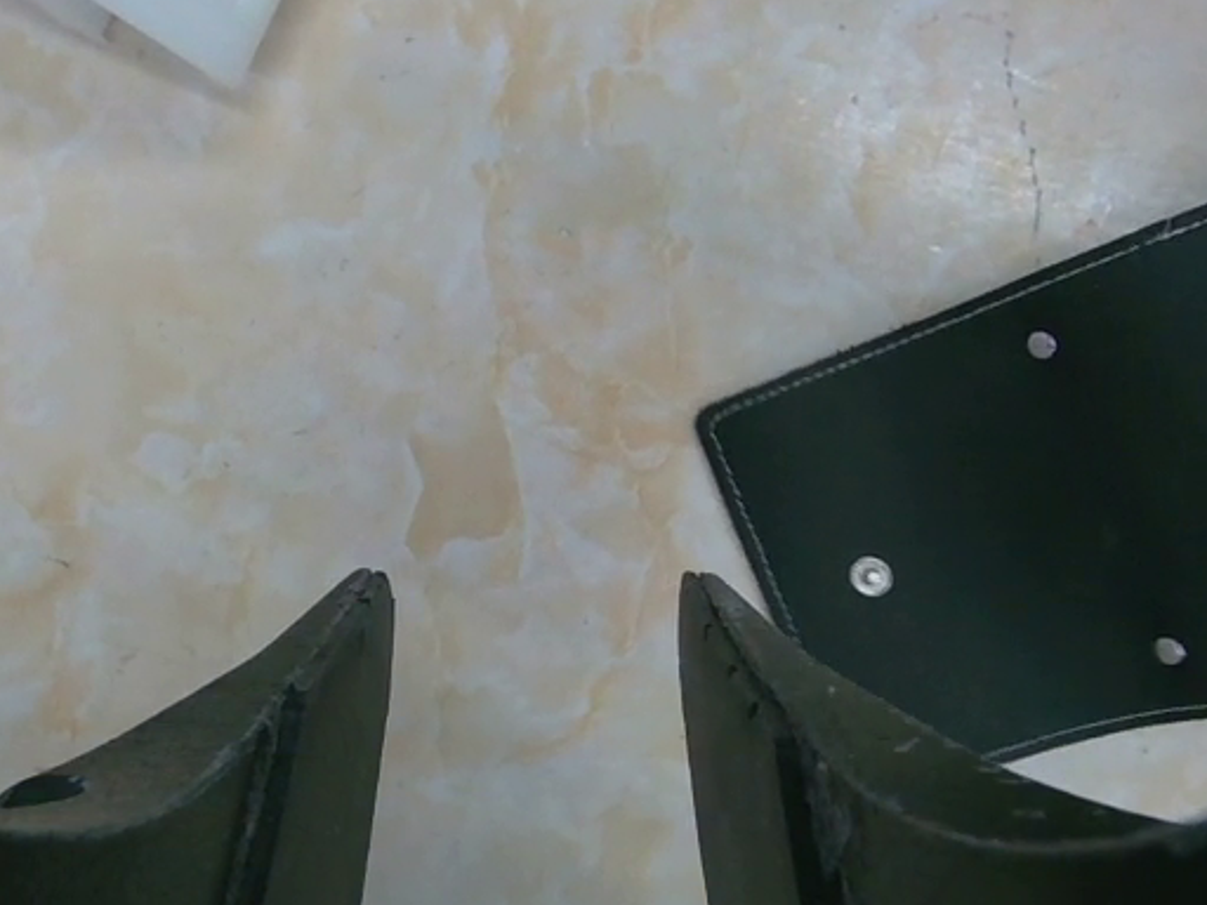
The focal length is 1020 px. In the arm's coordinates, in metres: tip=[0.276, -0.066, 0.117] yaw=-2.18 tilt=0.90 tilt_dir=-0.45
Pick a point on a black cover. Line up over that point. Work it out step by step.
Black cover: pixel (1111, 496)
Going straight down, the gripper lands at: (615, 558)
Offset right in the image ≈ 0.114 m
Offset up in the image ≈ 0.016 m
Image right, in the arm's axes = (cos(yaw), sin(yaw)) = (cos(-2.18), sin(-2.18)) = (-0.572, -0.820)
Image up, in the arm's axes = (-sin(yaw), cos(yaw)) = (0.820, -0.572)
Move = offset right × image right + offset up × image up = 0.114 × (-0.572, -0.820) + 0.016 × (0.820, -0.572) = (-0.052, -0.103) m
Goal = tip + move = (0.276, -0.066) + (-0.052, -0.103) = (0.224, -0.169) m
Distance to move = √((-0.052)² + (-0.103)²) = 0.115 m
Lined up before moving (within 0.02 m)? 0.115 ≥ 0.02, so no
